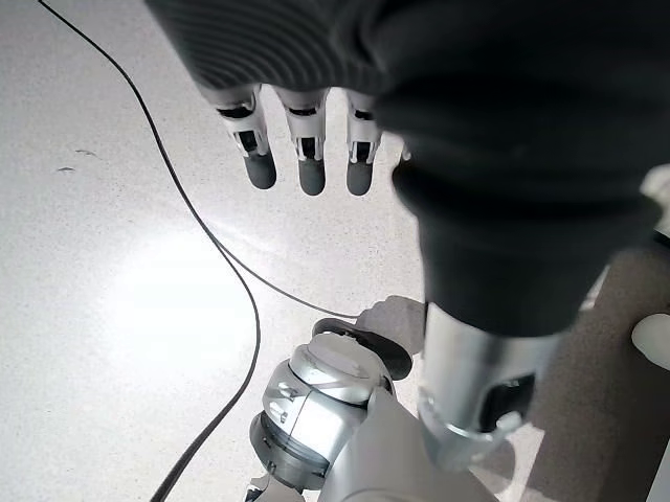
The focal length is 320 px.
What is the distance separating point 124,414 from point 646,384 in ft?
3.339

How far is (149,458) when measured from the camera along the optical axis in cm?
61.6

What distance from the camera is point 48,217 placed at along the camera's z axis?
65.5cm

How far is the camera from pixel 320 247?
0.651 meters

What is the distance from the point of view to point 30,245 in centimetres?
65.0

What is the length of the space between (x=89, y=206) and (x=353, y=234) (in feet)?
1.754

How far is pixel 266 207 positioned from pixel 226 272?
153 mm

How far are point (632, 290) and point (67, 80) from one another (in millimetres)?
1233

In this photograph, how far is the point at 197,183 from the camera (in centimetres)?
65.0

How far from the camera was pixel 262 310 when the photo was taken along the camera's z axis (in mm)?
639

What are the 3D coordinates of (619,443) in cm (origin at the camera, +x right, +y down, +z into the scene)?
(56.1, 32.4, 62.4)

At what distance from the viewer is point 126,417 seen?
2.056ft

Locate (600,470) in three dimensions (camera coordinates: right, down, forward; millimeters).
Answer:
(523, 374, 622)

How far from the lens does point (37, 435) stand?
0.625 m

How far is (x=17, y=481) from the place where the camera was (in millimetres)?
617

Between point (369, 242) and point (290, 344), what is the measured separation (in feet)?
0.857

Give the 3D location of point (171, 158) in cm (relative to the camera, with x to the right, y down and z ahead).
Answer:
(-31.9, -23.9, 65.5)

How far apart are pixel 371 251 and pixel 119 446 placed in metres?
0.617
